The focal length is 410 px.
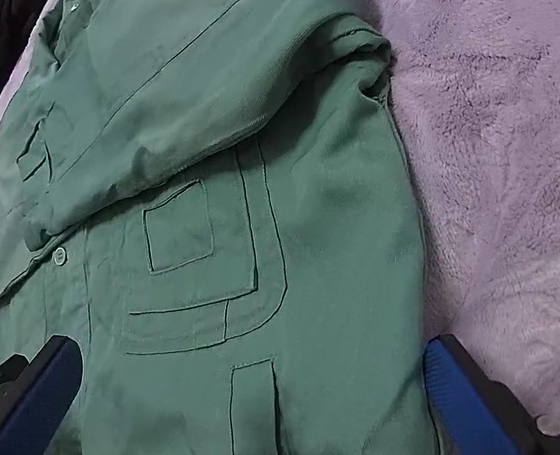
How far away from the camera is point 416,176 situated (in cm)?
13.9

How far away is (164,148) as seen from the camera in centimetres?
19.8

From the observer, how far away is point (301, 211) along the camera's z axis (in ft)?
0.534

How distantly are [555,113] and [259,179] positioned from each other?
0.412 ft

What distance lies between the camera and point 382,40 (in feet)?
0.467

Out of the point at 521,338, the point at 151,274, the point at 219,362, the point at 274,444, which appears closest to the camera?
the point at 521,338

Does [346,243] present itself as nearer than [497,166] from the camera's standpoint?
No

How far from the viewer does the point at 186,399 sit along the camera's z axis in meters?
0.180

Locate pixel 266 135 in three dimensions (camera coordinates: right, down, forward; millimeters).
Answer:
(-6, -42, 183)

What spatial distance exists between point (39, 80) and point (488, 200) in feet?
1.389

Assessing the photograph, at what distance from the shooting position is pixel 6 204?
36.9cm

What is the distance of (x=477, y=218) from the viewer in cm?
12.3

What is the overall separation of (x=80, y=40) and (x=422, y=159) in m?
0.302

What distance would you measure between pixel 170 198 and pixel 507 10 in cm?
18.9

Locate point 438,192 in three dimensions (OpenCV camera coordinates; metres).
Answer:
(0.055, -0.012, 0.133)

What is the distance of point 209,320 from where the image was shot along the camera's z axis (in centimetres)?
18.6

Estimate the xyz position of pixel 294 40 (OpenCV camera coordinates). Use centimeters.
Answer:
(0.6, -7.3, 14.7)

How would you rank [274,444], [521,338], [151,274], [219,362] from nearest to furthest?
[521,338] → [274,444] → [219,362] → [151,274]

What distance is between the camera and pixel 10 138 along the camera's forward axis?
370mm

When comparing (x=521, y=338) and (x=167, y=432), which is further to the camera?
(x=167, y=432)

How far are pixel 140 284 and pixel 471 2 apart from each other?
219mm

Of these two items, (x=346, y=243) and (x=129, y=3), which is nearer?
(x=346, y=243)

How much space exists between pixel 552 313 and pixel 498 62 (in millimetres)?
86
